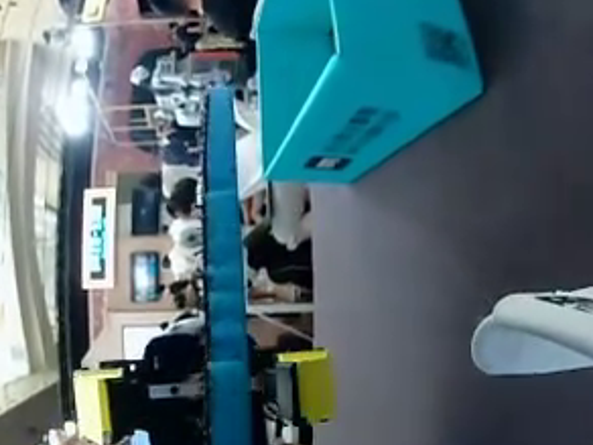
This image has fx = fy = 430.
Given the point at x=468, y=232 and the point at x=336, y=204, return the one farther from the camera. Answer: Looking at the point at x=468, y=232 and the point at x=336, y=204, the one further back is the point at x=336, y=204.
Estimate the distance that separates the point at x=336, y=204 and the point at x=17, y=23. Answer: The distance separating the point at x=336, y=204 and the point at x=17, y=23 is roughly 6.727 meters.
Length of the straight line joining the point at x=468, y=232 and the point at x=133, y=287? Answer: In the real scene, the point at x=468, y=232 and the point at x=133, y=287 are separated by 6.481 meters, point to point.
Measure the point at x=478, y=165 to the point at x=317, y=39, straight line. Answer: From the point at x=478, y=165 to the point at x=317, y=39 it is 0.475 meters.
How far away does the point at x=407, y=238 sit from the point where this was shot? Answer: The point at x=407, y=238 is at a depth of 0.506 meters.
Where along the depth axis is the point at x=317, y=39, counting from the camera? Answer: Looking through the camera, the point at x=317, y=39 is about 0.736 meters away.
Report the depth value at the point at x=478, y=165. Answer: The point at x=478, y=165 appears at a camera distance of 0.370 meters.
